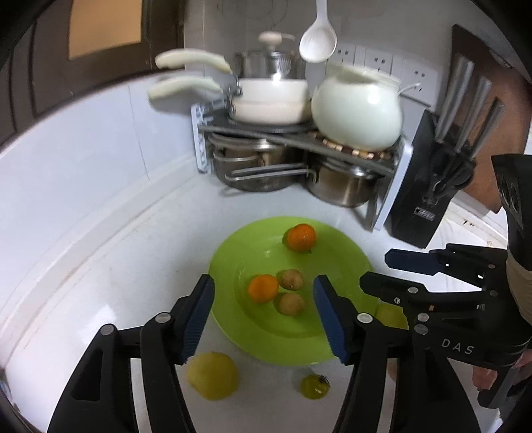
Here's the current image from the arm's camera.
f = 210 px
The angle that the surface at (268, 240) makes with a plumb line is 70 degrees.
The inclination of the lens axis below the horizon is 40 degrees.
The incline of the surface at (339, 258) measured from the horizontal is 22 degrees.
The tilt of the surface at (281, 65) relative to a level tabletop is 82 degrees.
